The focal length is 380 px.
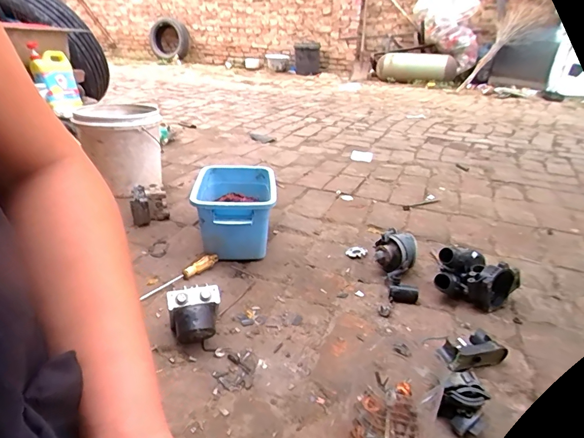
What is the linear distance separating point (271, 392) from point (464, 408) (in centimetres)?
27.9

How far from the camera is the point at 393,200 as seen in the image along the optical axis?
1331 mm

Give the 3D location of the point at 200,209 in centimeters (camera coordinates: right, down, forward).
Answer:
(-20.6, -2.1, 86.7)

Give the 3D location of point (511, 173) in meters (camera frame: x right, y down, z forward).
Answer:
(0.885, -0.184, 1.548)

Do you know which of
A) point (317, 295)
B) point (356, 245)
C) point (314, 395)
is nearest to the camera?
point (314, 395)

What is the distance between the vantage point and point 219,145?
2.002 metres

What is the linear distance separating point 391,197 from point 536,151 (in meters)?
0.930

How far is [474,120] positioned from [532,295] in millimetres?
2129

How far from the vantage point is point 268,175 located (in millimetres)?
1073

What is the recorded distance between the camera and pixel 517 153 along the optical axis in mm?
1812

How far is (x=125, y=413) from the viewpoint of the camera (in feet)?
0.636

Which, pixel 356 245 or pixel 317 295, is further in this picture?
pixel 356 245

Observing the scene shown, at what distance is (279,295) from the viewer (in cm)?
82.2

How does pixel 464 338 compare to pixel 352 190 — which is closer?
pixel 464 338

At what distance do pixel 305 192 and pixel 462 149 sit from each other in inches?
42.34

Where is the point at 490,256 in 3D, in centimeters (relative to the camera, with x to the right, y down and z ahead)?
(51.0, 9.7, 98.4)

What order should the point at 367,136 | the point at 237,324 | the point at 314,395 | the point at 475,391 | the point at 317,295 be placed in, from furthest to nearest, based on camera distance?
the point at 367,136 → the point at 317,295 → the point at 237,324 → the point at 314,395 → the point at 475,391

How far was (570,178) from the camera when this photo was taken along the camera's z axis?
1477 millimetres

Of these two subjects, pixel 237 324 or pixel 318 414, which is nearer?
pixel 318 414

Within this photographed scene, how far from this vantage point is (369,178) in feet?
5.059

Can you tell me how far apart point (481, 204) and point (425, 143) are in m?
0.873

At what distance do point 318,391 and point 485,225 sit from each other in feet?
2.590

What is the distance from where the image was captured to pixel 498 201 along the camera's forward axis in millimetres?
1302
